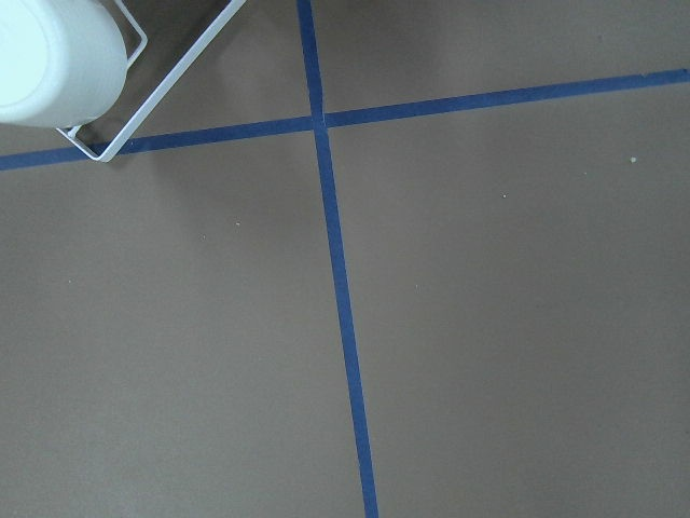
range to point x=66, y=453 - 14 inches
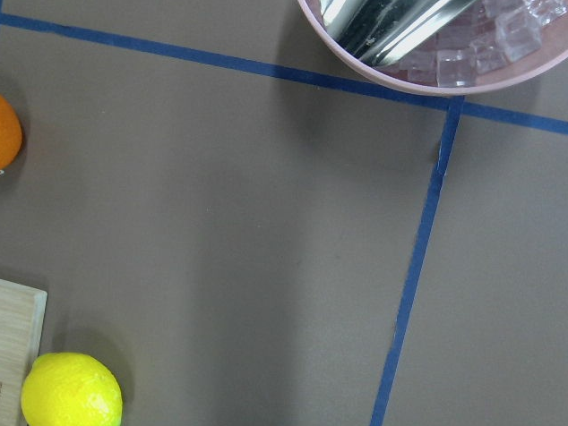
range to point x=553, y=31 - 10 inches
